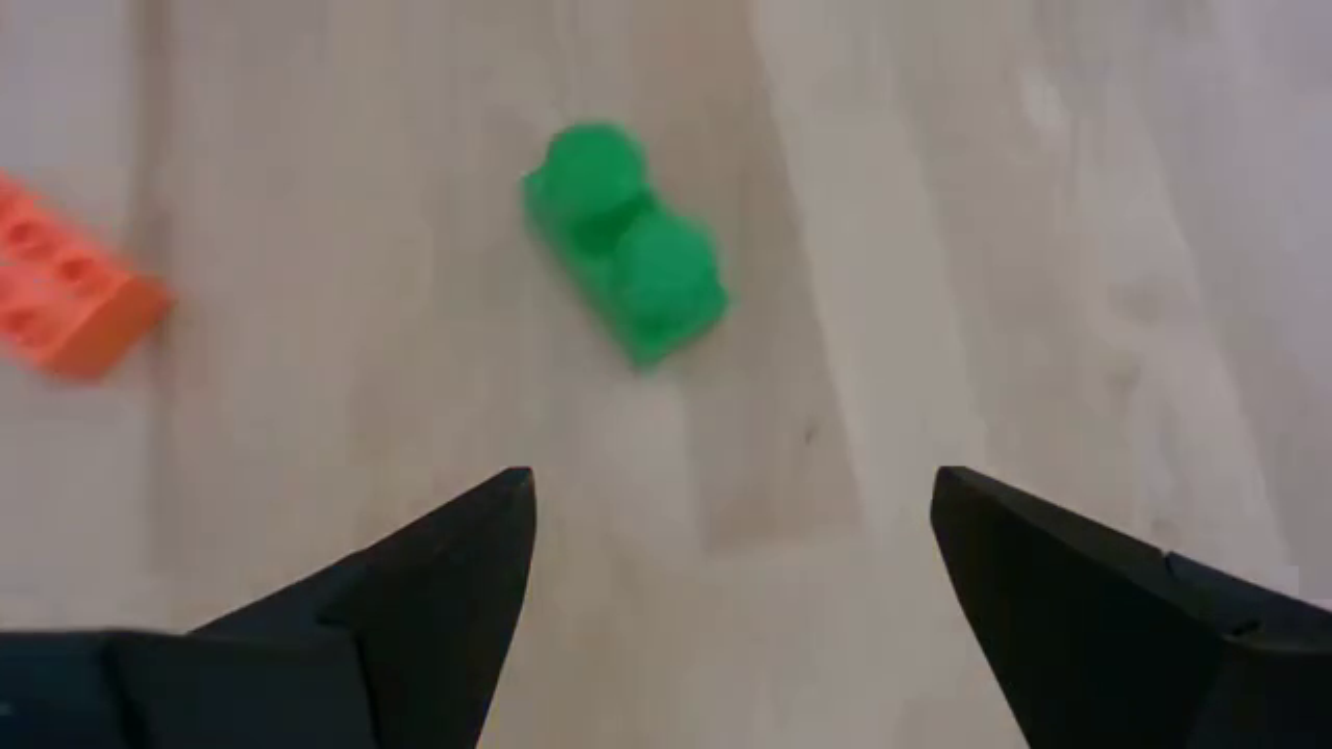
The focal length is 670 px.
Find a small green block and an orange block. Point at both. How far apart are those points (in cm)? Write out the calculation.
Small green block: at (635, 252), depth ~ 16.8 cm
Orange block: at (80, 304), depth ~ 16.6 cm
Offset in the image plane ~ 14.0 cm
Depth offset = 16.8 - 16.6 = 0.2 cm
Total distance = sqrt(offset in the image plane**2 + depth offset**2) = sqrt(14.0**2 + 0.2**2) = 14.0 cm
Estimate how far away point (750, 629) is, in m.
0.184
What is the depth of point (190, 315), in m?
0.184
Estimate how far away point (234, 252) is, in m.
0.190
